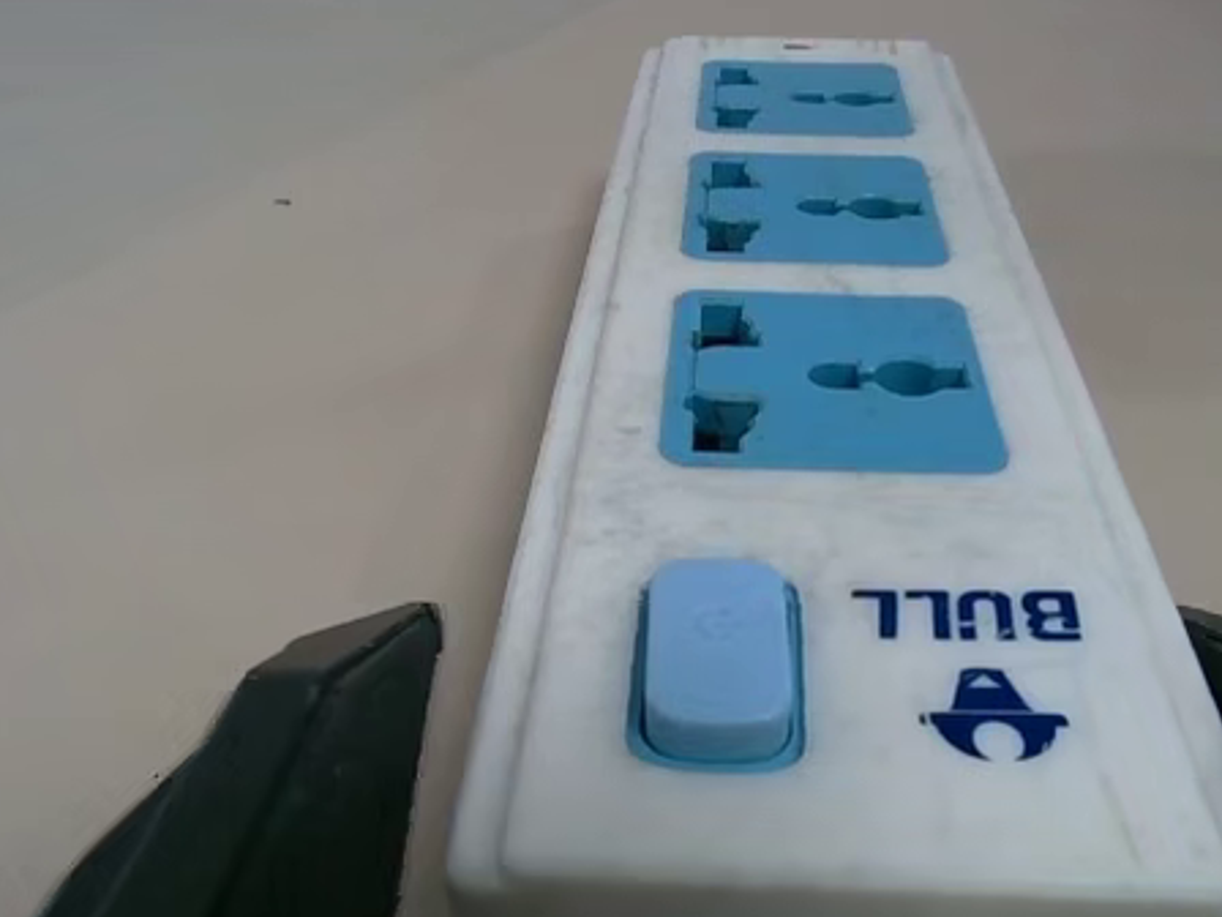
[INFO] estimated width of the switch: 1.1 cm
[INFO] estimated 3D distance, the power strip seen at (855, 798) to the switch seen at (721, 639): 1.5 cm
